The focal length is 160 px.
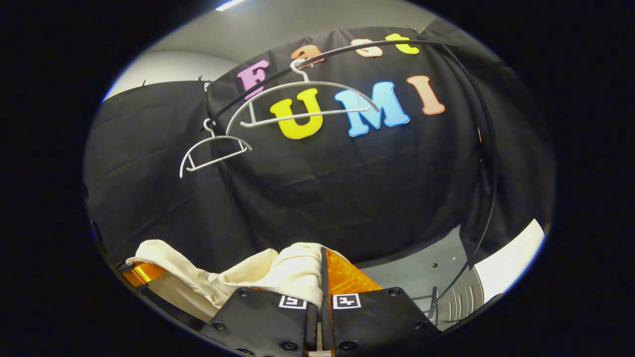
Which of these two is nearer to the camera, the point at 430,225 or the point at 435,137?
the point at 435,137

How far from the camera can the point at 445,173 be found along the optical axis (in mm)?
785

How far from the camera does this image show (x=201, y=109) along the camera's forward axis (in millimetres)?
816

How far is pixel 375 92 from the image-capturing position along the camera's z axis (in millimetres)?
709

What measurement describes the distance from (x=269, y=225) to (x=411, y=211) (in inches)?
39.86

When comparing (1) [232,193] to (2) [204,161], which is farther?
(1) [232,193]

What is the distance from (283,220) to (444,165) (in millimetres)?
1161

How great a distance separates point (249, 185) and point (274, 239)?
51.2 centimetres

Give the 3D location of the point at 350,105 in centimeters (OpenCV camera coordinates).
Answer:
(17.3, -47.7, 76.4)

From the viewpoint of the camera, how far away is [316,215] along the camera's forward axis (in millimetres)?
1005

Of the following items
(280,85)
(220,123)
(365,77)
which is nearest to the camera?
(365,77)

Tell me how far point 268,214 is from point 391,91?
1195mm

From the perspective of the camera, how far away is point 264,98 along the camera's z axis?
833 millimetres

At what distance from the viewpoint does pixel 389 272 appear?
3.351 feet

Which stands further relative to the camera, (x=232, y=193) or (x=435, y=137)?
(x=232, y=193)

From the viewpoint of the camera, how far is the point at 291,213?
101.9 cm

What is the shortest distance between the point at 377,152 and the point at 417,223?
67.8 cm

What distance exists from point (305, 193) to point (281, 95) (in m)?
0.706

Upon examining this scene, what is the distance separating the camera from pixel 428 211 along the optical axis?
2.997ft

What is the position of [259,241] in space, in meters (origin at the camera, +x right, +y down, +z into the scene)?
(-0.491, 0.549, 1.152)

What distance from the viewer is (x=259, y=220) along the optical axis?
1085 millimetres

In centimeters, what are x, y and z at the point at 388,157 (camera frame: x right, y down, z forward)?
(39.5, -16.0, 82.5)

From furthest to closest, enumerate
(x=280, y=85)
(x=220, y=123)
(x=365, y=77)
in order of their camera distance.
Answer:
(x=220, y=123) > (x=280, y=85) > (x=365, y=77)
